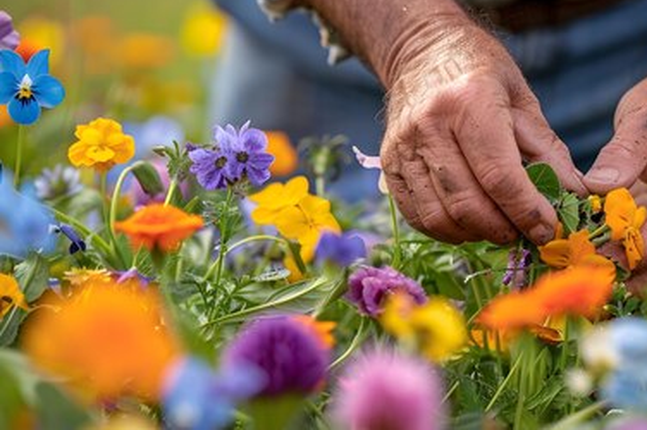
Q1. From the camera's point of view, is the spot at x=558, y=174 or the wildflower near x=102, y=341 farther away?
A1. The spot at x=558, y=174.

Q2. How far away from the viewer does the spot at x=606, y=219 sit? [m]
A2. About 1.21 m.

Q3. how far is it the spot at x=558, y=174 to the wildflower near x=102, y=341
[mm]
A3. About 409 mm.

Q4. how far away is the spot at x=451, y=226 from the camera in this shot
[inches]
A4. About 50 in.

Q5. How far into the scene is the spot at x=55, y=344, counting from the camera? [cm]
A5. About 92 cm.

